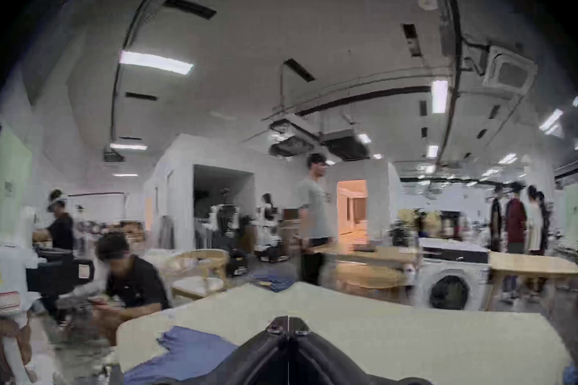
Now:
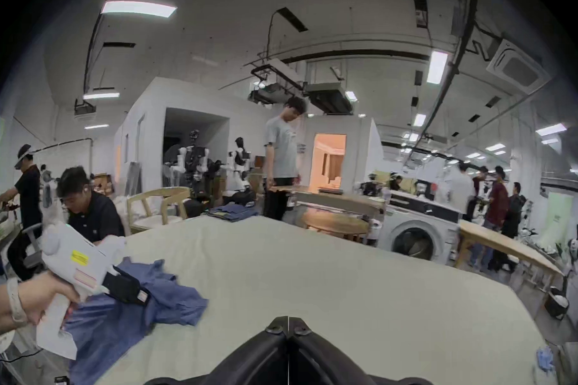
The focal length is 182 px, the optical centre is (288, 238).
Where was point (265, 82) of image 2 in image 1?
[283, 135]
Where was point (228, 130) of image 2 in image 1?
[254, 185]
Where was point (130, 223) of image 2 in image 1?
[170, 284]
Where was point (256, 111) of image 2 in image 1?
[278, 165]
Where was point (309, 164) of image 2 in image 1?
[334, 211]
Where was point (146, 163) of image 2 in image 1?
[177, 218]
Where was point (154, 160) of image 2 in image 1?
[186, 215]
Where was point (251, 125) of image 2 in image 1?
[274, 179]
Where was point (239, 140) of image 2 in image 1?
[266, 195]
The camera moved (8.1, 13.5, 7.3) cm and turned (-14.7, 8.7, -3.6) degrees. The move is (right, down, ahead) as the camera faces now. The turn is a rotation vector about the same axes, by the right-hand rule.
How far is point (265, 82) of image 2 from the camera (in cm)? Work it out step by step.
Match in image 1: (283, 135)
Lens distortion: too large to triangulate
Estimated depth: about 405.7 cm
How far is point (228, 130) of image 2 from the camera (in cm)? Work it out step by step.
Match in image 1: (254, 185)
Lens distortion: too large to triangulate
Estimated depth: about 429.5 cm
